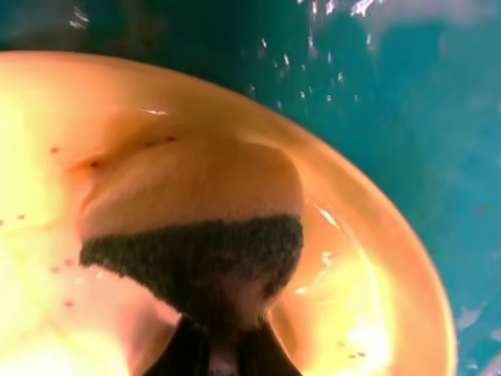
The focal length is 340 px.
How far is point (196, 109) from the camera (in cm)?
8.6
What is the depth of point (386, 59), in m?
0.084
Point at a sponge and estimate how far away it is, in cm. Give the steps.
Pixel: (190, 222)
Opposite edges: (80, 257), (299, 257)
Span in pixels = 299 − 80 = 219 px
True span ≈ 5.4 cm
Depth = focal length × true span / span in pixels = 340 × 5.4 / 219 = 8.4 cm
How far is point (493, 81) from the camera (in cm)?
8.7
